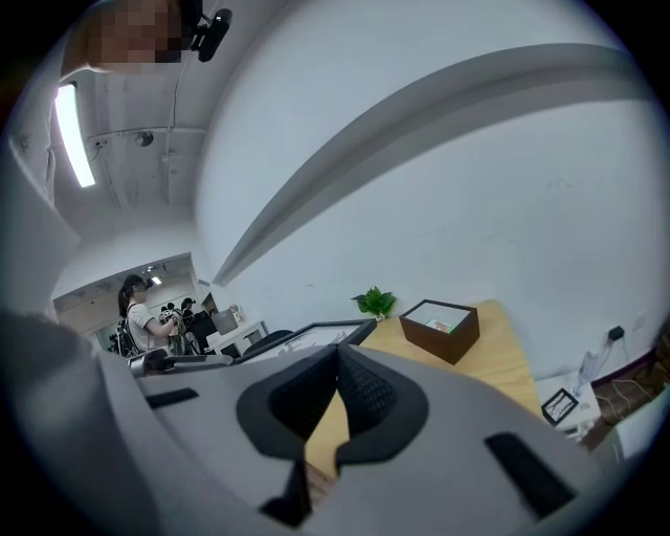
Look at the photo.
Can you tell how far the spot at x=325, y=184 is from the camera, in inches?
Roughly 29.2 in.
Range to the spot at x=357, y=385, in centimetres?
7.8 cm or so.
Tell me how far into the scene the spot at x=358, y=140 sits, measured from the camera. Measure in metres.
The spot at x=358, y=140 sits about 0.529 m away.
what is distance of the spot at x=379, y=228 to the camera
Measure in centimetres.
64.5 cm or so.
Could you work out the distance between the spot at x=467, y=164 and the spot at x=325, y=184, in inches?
Straight line: 24.2 in.
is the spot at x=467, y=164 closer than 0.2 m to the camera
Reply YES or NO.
NO
